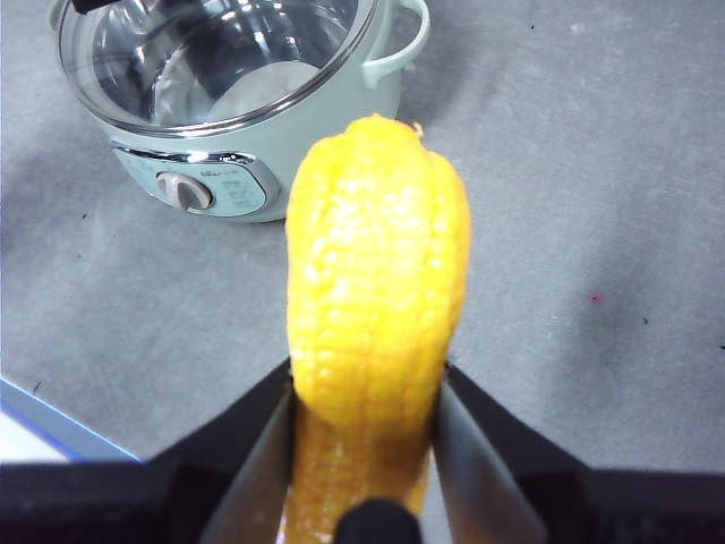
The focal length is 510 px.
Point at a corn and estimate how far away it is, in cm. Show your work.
Pixel: (377, 288)
Edge pixels: (286, 328), (453, 331)
Apparent span = √((453 - 286)² + (331 - 328)²) = 167 px
True span ≈ 3.4 cm
Depth = focal length × true span / apparent span = 510 × 3.4 / 167 = 10.4 cm
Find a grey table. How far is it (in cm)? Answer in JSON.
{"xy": [565, 227], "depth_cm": 40.4}
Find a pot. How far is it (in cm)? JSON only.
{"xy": [215, 170], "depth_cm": 34.2}
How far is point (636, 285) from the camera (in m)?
0.379
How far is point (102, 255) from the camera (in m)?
0.456
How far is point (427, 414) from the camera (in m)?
0.111
